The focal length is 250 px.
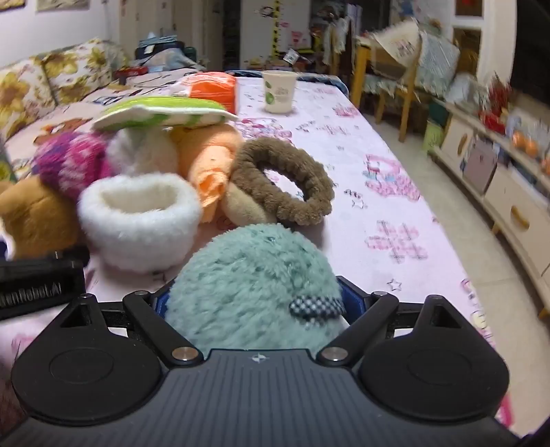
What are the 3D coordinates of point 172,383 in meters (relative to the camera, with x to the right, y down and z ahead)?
(-0.020, 0.036, 0.045)

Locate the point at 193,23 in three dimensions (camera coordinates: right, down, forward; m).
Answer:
(-0.952, -2.691, 2.682)

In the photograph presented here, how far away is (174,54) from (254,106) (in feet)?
5.030

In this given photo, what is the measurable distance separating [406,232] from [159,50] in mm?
2029

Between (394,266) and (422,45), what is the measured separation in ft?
5.464

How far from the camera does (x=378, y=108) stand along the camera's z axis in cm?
175.3

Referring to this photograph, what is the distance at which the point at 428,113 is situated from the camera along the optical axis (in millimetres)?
1348

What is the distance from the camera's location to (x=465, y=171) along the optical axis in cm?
93.8

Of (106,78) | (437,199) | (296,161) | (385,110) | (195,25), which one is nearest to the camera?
(296,161)

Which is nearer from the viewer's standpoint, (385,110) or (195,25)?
(385,110)

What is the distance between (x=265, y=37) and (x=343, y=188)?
3.882m

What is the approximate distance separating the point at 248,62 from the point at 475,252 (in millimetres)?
3798

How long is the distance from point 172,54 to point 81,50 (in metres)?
0.689

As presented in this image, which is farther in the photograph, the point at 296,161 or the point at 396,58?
the point at 396,58

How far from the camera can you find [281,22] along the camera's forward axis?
114.11 inches

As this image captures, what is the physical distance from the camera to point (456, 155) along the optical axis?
3.400 feet

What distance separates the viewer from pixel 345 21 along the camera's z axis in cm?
146.0

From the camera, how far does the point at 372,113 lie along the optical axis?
78.65 inches

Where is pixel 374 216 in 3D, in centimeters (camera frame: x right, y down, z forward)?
(10.0, -0.1, 21.3)

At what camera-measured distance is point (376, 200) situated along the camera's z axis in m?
0.234

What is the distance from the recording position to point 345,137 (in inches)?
14.43

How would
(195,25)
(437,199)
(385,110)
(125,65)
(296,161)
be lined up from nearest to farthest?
(296,161) < (437,199) < (125,65) < (385,110) < (195,25)

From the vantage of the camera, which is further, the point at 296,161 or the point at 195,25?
the point at 195,25
